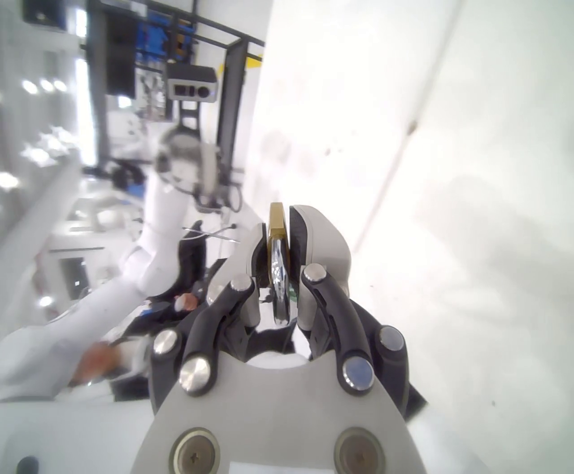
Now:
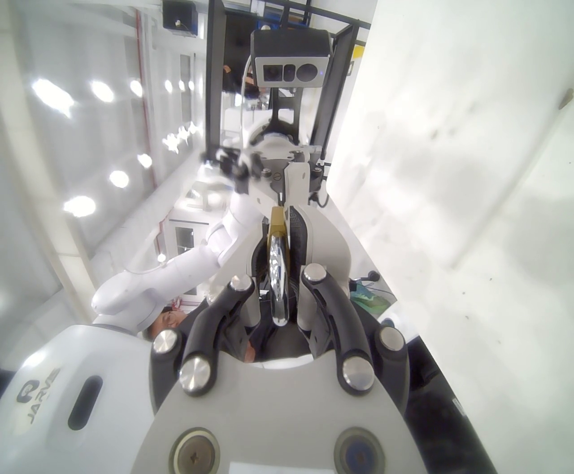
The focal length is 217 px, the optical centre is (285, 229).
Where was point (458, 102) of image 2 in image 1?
[340, 127]
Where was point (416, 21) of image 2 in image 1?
[303, 53]
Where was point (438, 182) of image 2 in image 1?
[335, 189]
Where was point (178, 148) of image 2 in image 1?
[48, 161]
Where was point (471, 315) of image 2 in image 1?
[371, 284]
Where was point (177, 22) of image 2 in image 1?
[40, 16]
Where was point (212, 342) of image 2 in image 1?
on the gripper
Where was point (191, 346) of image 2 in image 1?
on the gripper
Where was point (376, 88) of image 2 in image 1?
[276, 107]
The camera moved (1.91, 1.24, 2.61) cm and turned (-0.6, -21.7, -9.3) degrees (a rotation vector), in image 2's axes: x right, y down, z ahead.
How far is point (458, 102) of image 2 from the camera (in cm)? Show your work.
Match in image 1: (340, 127)
Lens distortion: too large to triangulate
Depth ≈ 21.4 cm
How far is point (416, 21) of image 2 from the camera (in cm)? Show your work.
Match in image 1: (303, 53)
Lens distortion: too large to triangulate
Depth ≈ 27.9 cm
